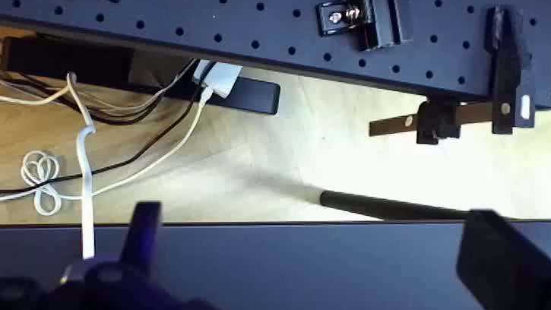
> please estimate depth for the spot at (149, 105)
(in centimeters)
127.8 cm
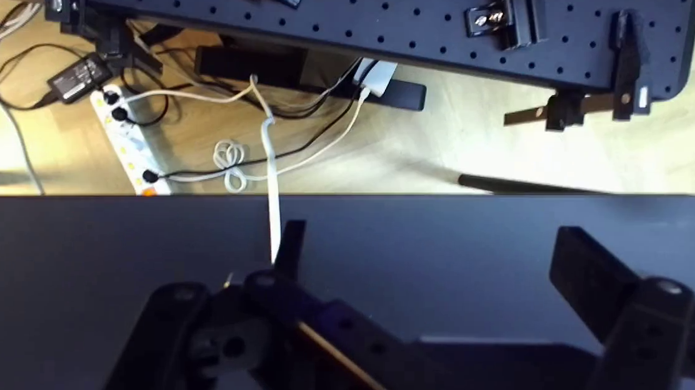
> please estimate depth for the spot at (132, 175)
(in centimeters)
120.3 cm
